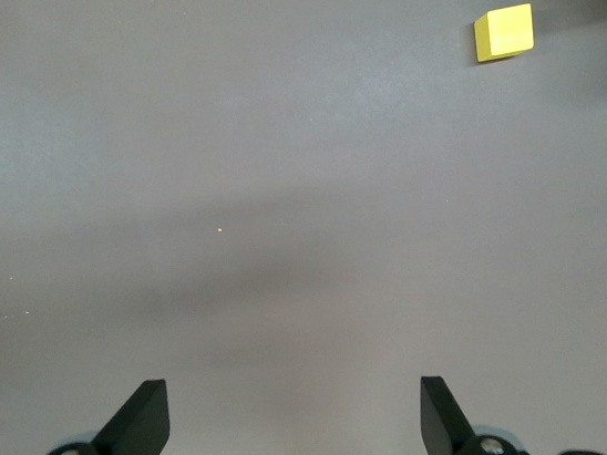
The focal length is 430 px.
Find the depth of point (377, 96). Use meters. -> Around 0.548 m
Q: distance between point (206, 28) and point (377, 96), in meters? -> Around 0.233 m
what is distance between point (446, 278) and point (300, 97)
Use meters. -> Around 0.314 m
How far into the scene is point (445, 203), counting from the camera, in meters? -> Around 0.568 m
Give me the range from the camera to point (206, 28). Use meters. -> Around 0.546 m
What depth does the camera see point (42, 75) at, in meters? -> Around 0.570 m
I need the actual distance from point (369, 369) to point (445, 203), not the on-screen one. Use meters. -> Around 0.263 m
